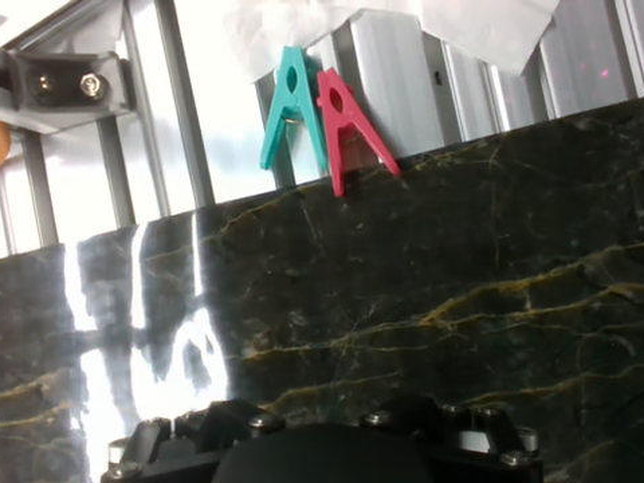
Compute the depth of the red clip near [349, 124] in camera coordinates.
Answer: Approximately 26.3 centimeters.
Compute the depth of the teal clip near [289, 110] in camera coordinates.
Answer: Approximately 27.2 centimeters.
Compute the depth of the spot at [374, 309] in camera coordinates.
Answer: Approximately 27.2 centimeters.
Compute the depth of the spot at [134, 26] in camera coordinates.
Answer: Approximately 29.3 centimeters.
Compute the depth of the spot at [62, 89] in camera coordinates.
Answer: Approximately 27.6 centimeters.
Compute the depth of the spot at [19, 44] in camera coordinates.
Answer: Approximately 28.5 centimeters.
